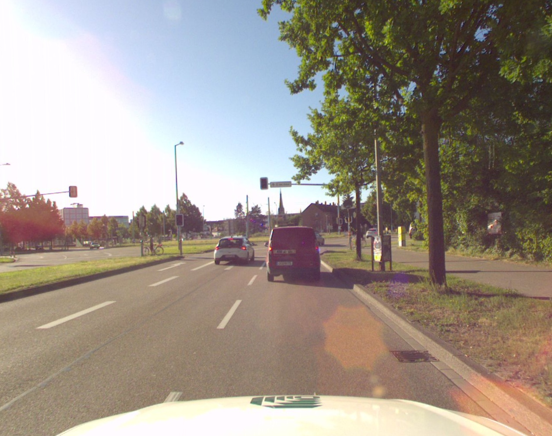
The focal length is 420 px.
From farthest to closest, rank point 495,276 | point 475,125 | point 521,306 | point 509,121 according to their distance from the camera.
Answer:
point 495,276, point 475,125, point 509,121, point 521,306

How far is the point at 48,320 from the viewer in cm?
786

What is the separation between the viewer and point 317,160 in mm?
18780

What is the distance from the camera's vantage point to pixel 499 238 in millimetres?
16760

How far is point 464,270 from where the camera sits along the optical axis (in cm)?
1313

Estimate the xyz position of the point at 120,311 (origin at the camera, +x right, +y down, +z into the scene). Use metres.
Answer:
(-3.23, 1.90, 8.73)

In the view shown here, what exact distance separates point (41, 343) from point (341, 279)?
31.6 ft

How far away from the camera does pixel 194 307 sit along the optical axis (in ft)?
29.2

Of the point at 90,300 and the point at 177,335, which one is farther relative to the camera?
the point at 90,300

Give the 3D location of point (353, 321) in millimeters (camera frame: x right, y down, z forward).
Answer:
(1345, 1787, 7365)

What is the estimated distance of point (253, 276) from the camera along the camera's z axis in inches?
599

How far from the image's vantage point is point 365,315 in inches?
309

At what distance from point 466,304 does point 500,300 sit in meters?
1.01

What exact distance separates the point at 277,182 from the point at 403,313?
28376mm

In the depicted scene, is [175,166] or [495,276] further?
[175,166]

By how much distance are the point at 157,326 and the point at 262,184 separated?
28181mm

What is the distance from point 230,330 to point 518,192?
498 inches

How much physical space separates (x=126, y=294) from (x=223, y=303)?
11.0 feet

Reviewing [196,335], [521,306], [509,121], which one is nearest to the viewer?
[196,335]

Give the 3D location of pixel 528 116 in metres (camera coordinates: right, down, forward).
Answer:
(5.12, -2.03, 8.70)

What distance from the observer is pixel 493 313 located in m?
7.02

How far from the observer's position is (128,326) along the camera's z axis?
7.12 m
